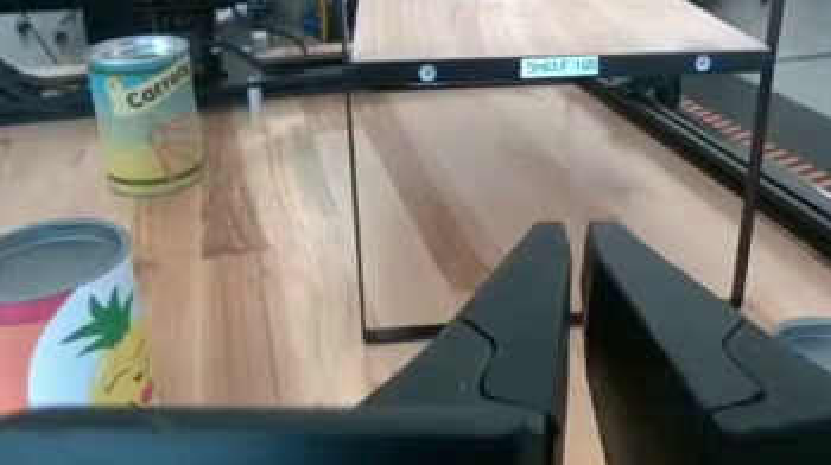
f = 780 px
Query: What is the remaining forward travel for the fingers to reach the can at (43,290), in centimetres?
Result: 16.3
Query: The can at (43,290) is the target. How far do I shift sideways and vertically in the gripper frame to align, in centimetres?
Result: 19.1 to the left, then 11.0 down
